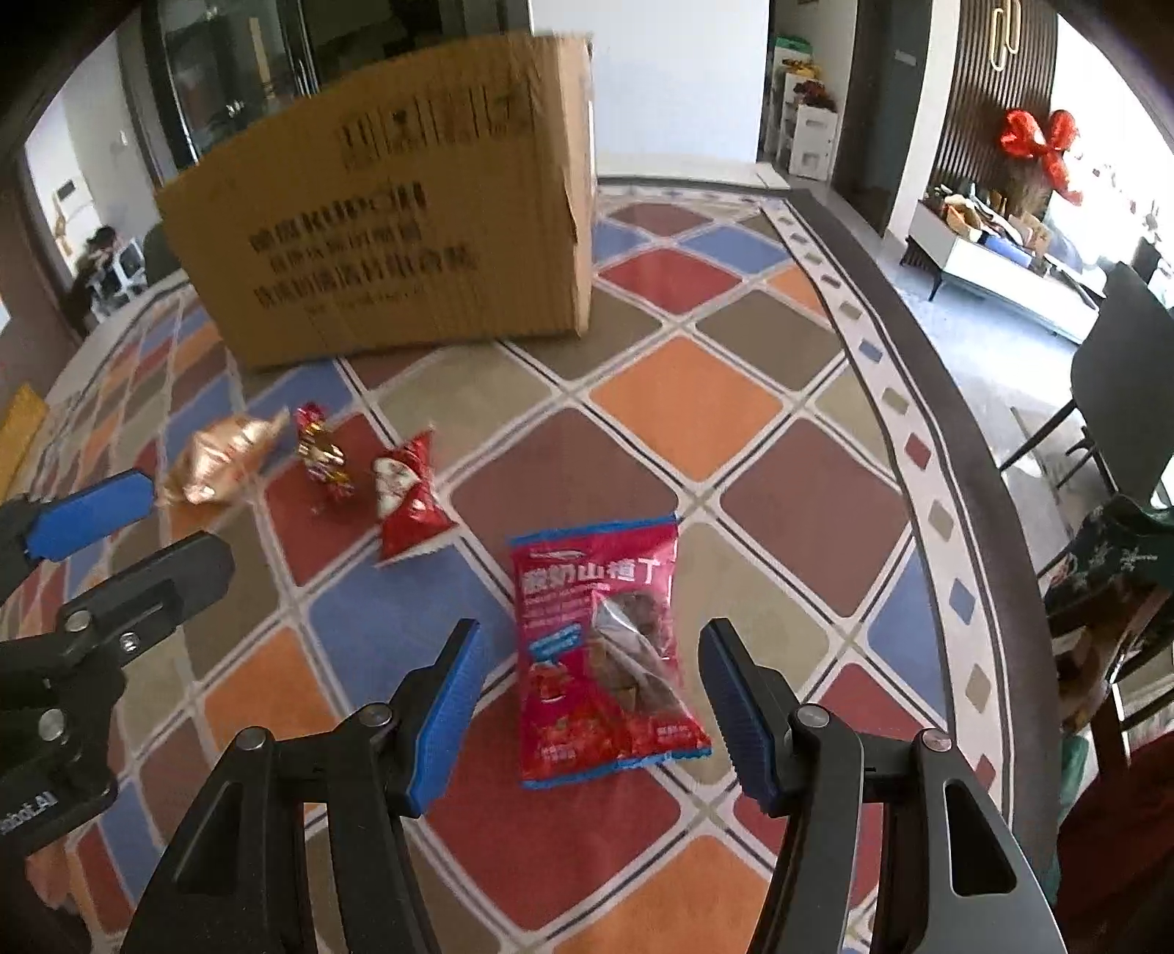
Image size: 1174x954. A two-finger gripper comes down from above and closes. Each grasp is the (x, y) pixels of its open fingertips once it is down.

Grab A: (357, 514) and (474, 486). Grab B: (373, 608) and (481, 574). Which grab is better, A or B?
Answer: A

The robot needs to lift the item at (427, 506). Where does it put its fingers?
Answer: [[360, 514], [470, 486]]

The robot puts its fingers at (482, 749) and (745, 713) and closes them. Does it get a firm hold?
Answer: Yes

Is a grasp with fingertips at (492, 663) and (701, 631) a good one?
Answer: Yes

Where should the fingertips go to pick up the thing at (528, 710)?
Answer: [[486, 659], [707, 633]]

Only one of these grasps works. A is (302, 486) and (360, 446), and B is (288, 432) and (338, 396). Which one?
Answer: A

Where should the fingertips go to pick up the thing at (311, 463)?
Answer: [[295, 481], [362, 435]]

